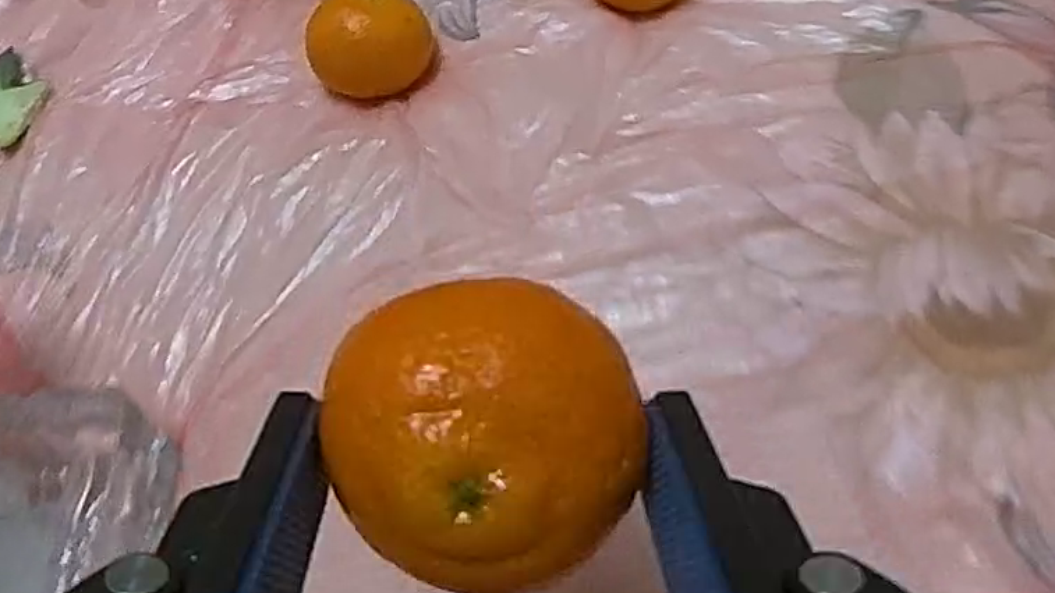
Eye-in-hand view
Measured across, the orange at pixel (478, 408) comes to 0.040 m.
